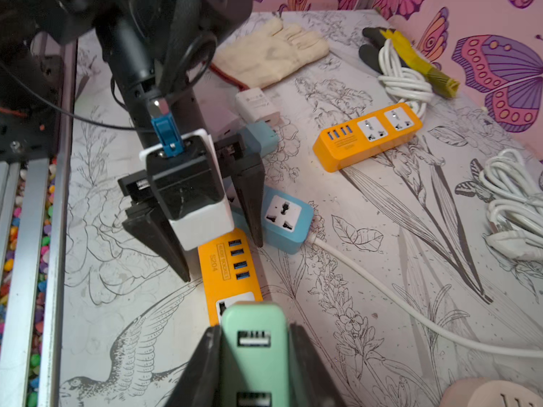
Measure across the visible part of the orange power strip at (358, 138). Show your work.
Physical span: about 16.3 cm
Edge pixels: (316, 155), (416, 116)
Span in the image = sqrt((416 - 316)^2 + (155 - 116)^2) = 107 px
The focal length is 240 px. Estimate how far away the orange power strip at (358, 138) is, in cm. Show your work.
Distance from the camera = focal length * physical span / span in the image = 240 * 16.3 / 107 = 36.6 cm
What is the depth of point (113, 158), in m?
0.315
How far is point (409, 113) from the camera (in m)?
0.361
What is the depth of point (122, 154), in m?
0.320
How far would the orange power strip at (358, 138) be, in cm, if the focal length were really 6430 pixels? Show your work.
Distance from the camera = focal length * physical span / span in the image = 6430 * 16.3 / 107 = 979.5 cm
